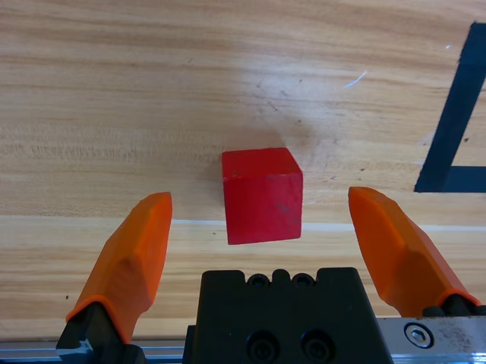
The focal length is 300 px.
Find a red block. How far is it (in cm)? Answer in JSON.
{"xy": [262, 194], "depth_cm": 14.9}
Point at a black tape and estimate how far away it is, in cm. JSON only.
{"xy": [456, 129], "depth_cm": 18.7}
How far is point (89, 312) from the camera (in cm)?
7.4
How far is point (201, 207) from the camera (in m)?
0.20
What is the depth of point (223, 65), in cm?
16.1
